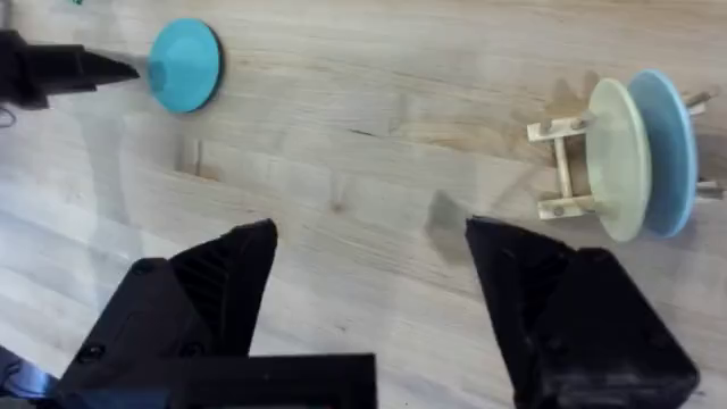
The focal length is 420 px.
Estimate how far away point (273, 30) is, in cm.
47.2
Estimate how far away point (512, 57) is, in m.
0.377
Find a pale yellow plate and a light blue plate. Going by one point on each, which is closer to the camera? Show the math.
Pale yellow plate: pixel (615, 159), depth ≈ 29.0 cm
Light blue plate: pixel (670, 148), depth ≈ 24.7 cm
Compare the depths: 24.7 < 29.0
Answer: light blue plate
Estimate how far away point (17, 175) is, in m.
0.657
